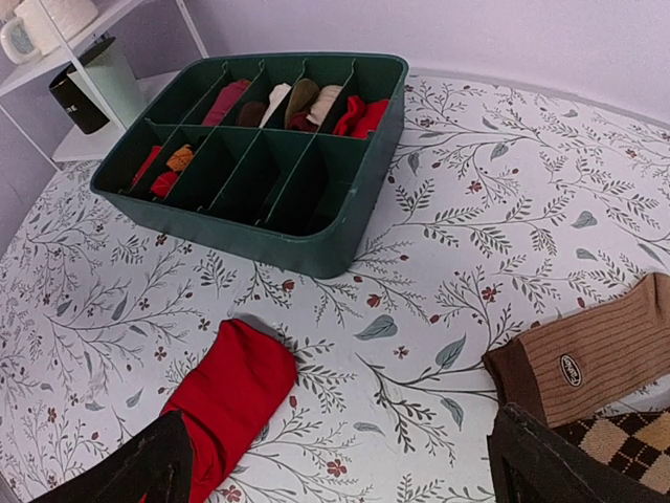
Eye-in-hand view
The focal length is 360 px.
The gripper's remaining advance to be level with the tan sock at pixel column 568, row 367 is 4.0 in.
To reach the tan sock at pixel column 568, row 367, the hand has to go right.
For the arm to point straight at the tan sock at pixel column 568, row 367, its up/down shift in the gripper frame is 3.5 in down.
